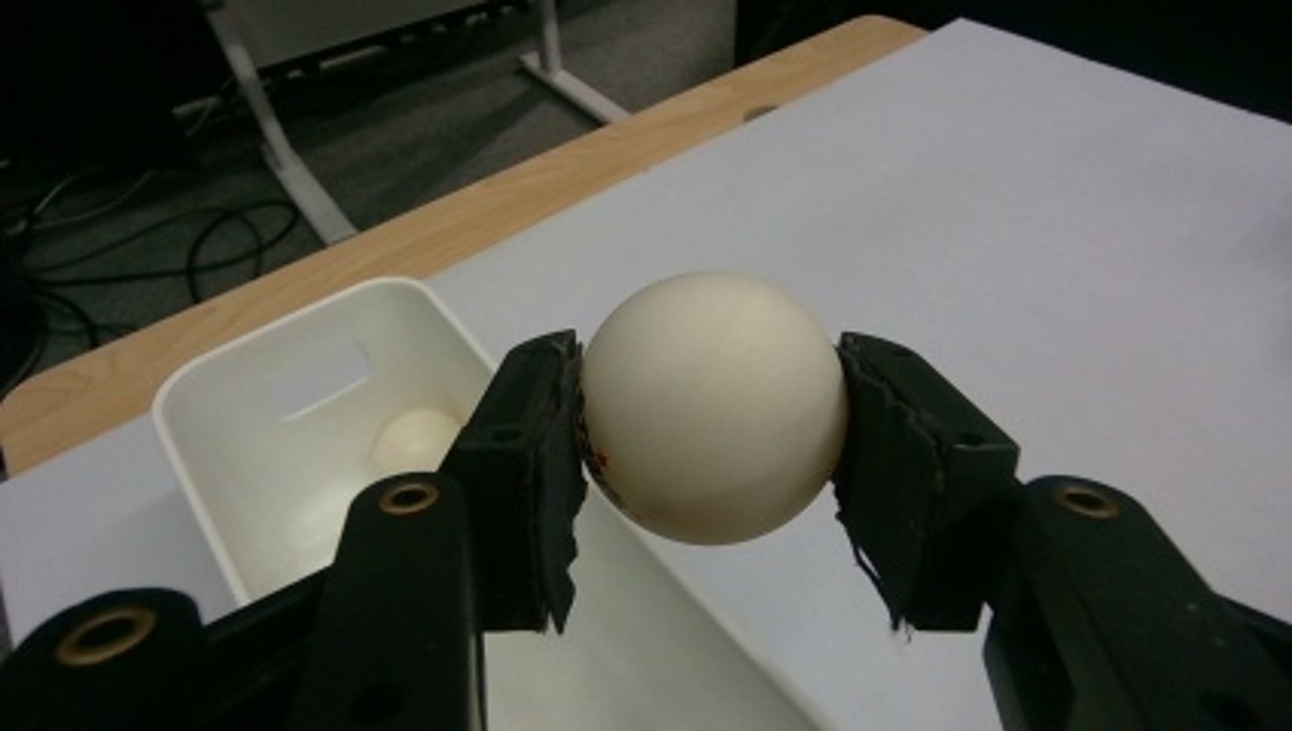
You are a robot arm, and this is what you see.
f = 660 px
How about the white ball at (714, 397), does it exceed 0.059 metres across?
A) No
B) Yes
A
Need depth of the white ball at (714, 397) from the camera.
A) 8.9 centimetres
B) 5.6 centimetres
A
